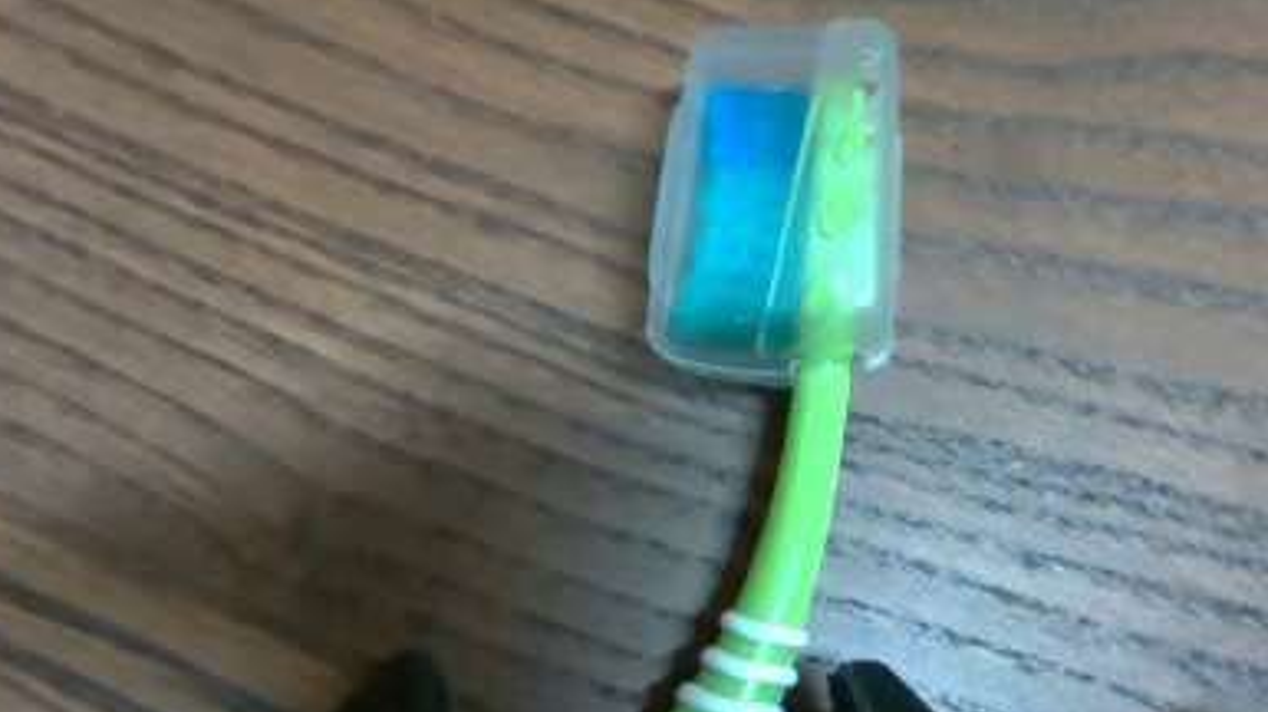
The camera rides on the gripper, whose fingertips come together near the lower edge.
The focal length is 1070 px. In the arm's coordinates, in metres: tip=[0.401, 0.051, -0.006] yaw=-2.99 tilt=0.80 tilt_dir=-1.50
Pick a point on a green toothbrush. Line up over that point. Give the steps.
Green toothbrush: at (778, 189)
Where the gripper would land: (630, 703)
Error right in the image: about 0.012 m
Error up in the image: about 0.048 m
Image right, in the arm's axes = (cos(yaw), sin(yaw)) = (cos(-2.99), sin(-2.99)) = (-0.989, -0.151)
Image up, in the arm's axes = (-sin(yaw), cos(yaw)) = (0.151, -0.989)
Move = error right * image right + error up * image up = 0.012 * (-0.989, -0.151) + 0.048 * (0.151, -0.989) = (-0.005, -0.049) m
Goal = tip + move = (0.401, 0.051) + (-0.005, -0.049) = (0.396, 0.002) m
Length of the move = sqrt((-0.005)^2 + (-0.049)^2) = 0.049 m
Lined up before moving (within 0.02 m)? 0.049 >= 0.02, so no
